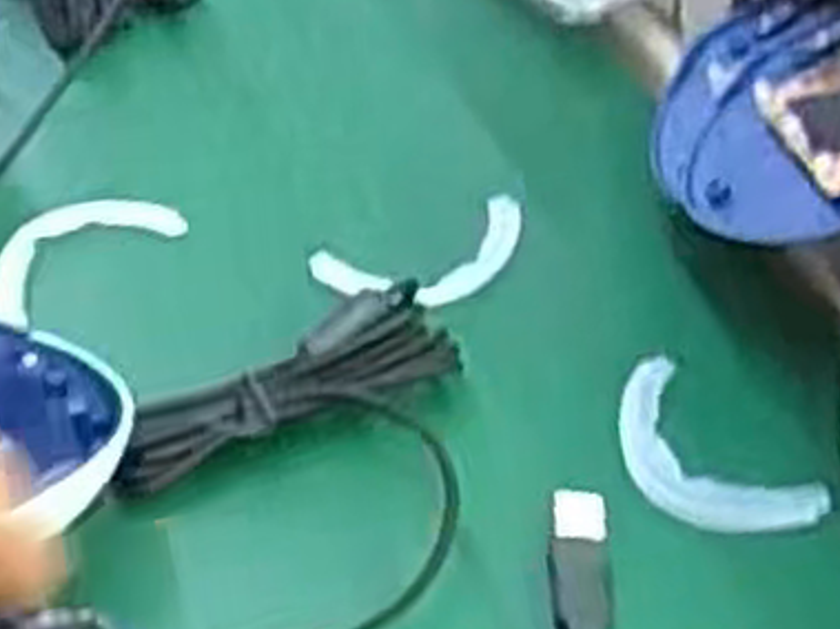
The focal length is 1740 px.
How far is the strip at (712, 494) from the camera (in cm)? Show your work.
Endpoints: (630, 372), (819, 525)
Physical size ≈ 6.3 cm
Size in pixels = √((819 − 630)² + (525 − 372)²) = 243 px
Depth = focal length × physical size ÷ size in pixels = 1740 × 6.3 ÷ 243 = 45.1 cm
